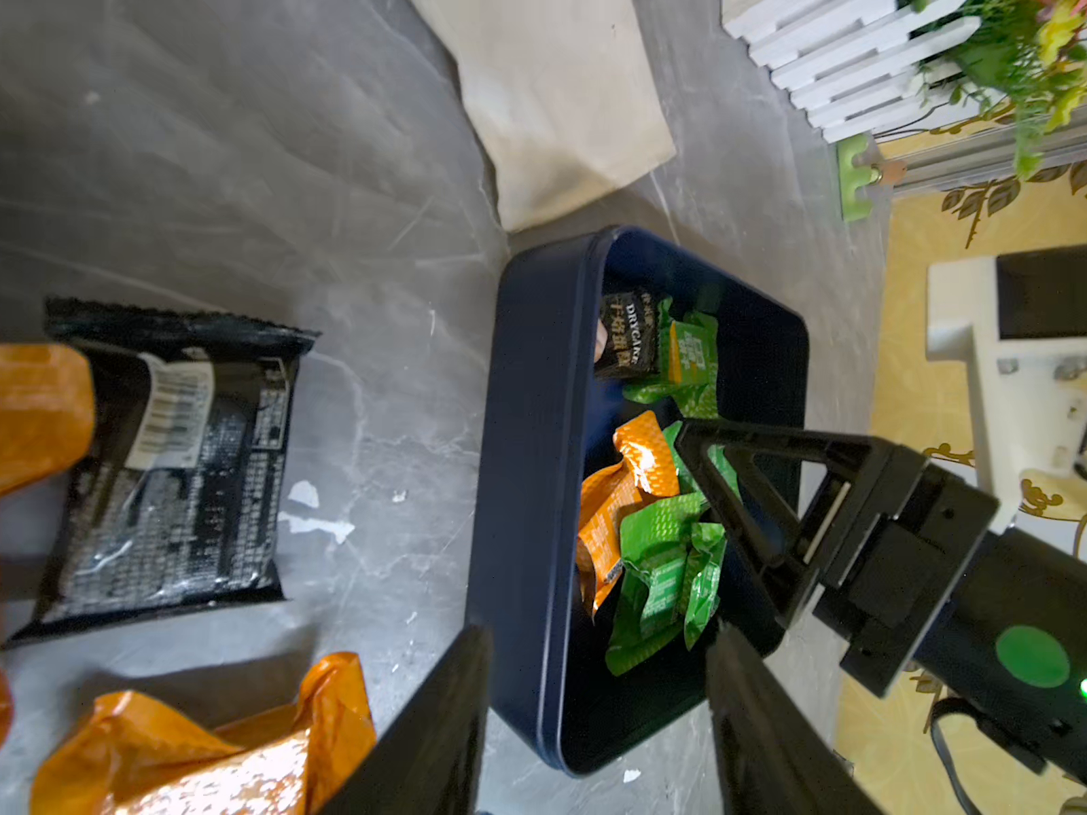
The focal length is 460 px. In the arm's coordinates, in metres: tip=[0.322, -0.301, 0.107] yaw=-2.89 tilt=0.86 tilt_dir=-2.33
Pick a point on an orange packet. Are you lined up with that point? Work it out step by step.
Orange packet: pixel (143, 762)
Going straight down, the gripper lands at: (398, 532)
Error right in the image ≈ -0.068 m
Error up in the image ≈ -0.037 m
Image right, in the arm's axes = (cos(yaw), sin(yaw)) = (cos(-2.89), sin(-2.89)) = (-0.969, -0.249)
Image up, in the arm's axes = (-sin(yaw), cos(yaw)) = (0.249, -0.969)
Move = error right · image right + error up · image up = -0.068 · (-0.969, -0.249) + (-0.037) · (0.249, -0.969) = (0.057, 0.053) m
New position = tip + move = (0.322, -0.301) + (0.057, 0.053) = (0.379, -0.248) m
Length of the move = √(0.057² + 0.053²) = 0.078 m
Lined up (within 0.02 m)? 0.078 ≥ 0.02, so no
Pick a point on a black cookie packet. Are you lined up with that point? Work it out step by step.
Black cookie packet: pixel (165, 545)
Going straight down, the gripper lands at: (398, 532)
Error right in the image ≈ -0.063 m
Error up in the image ≈ 0.016 m (measured parallel to the ground, though from here the point appears below the landing spot)
Image right, in the arm's axes = (cos(yaw), sin(yaw)) = (cos(-2.89), sin(-2.89)) = (-0.969, -0.249)
Image up, in the arm's axes = (-sin(yaw), cos(yaw)) = (0.249, -0.969)
Move = error right · image right + error up · image up = -0.063 · (-0.969, -0.249) + 0.016 · (0.249, -0.969) = (0.065, 0.000) m
New position = tip + move = (0.322, -0.301) + (0.065, 0.000) = (0.387, -0.301) m
Length of the move = √(0.065² + 0.000²) = 0.065 m
Lined up (within 0.02 m)? 0.065 ≥ 0.02, so no
